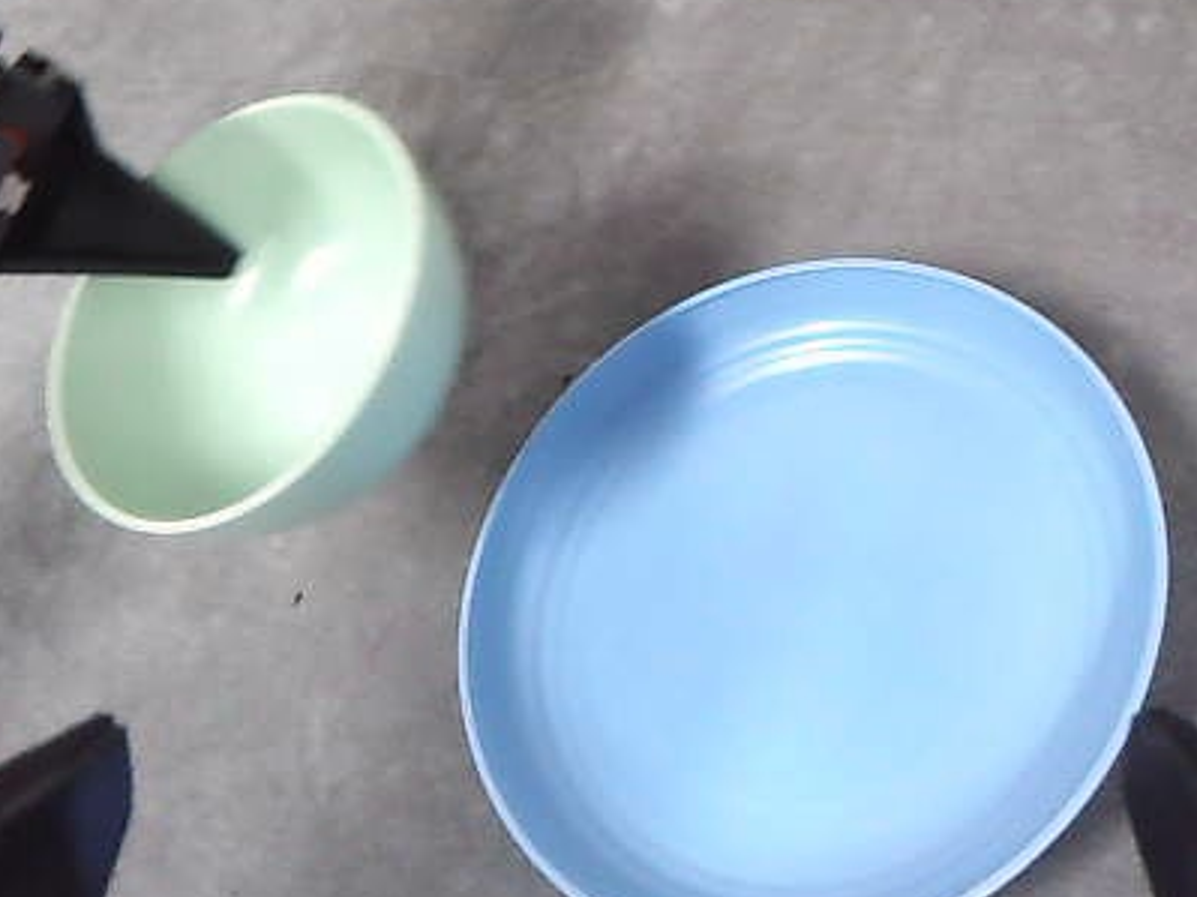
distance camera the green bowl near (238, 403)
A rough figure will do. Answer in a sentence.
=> I'd estimate 0.42 m.
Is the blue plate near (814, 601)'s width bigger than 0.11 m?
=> Yep.
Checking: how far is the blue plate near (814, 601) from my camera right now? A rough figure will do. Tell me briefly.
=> Around 0.38 m.
